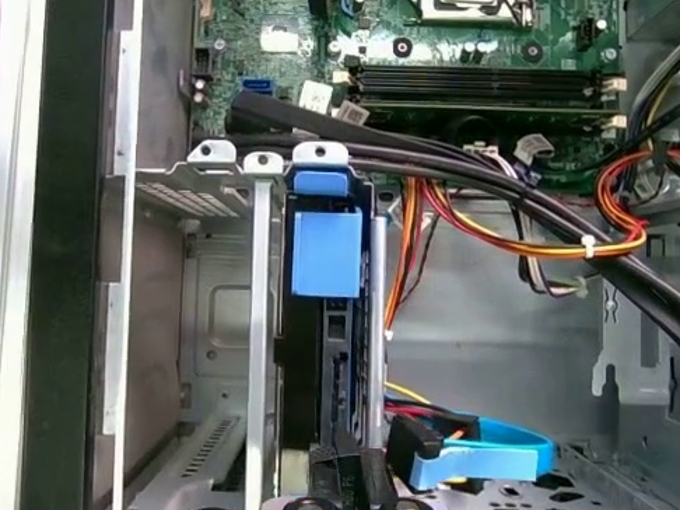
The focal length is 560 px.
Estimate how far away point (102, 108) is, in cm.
15.9
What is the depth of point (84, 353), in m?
0.156
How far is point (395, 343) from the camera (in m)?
0.326
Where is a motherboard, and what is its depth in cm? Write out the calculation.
Pixel: (456, 24)
Opposite edges: (195, 38), (620, 38)
Apparent span = 620 − 195 = 425 px
True span ≈ 24.6 cm
Depth = focal length × true span / apparent span = 560 × 24.6 / 425 = 32.4 cm
